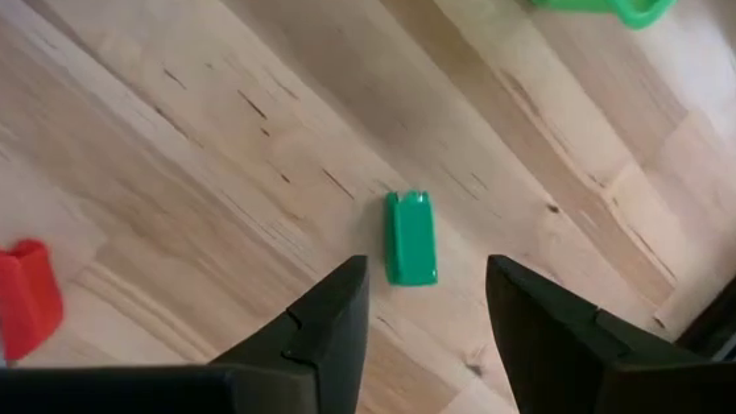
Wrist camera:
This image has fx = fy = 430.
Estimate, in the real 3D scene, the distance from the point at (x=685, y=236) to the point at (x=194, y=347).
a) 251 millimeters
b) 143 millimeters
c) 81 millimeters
a) 251 millimeters

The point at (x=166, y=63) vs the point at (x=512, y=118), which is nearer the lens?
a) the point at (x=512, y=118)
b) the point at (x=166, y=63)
b) the point at (x=166, y=63)

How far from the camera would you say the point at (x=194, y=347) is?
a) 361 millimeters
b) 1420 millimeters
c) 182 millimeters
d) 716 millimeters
c) 182 millimeters

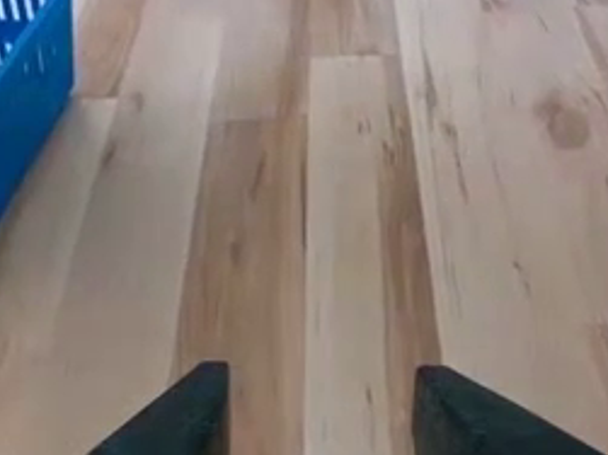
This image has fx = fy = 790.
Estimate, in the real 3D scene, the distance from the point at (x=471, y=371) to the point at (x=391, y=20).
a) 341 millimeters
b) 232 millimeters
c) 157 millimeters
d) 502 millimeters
b) 232 millimeters

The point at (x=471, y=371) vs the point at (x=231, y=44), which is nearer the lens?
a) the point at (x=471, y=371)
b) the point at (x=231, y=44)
a) the point at (x=471, y=371)

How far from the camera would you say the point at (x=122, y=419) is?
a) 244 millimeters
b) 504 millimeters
a) 244 millimeters

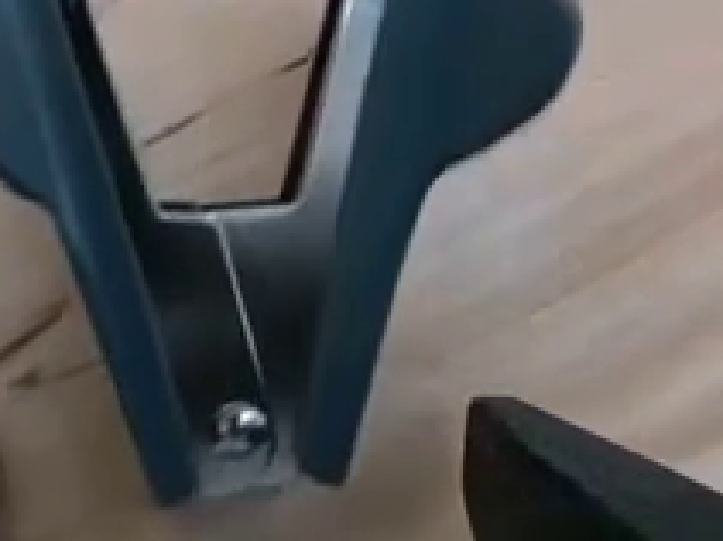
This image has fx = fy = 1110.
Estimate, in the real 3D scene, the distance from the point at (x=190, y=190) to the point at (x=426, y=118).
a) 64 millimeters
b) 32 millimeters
b) 32 millimeters

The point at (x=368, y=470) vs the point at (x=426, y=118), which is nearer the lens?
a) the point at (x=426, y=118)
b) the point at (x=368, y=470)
a) the point at (x=426, y=118)

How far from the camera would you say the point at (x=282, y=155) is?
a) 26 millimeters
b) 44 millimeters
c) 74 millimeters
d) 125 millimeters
d) 125 millimeters

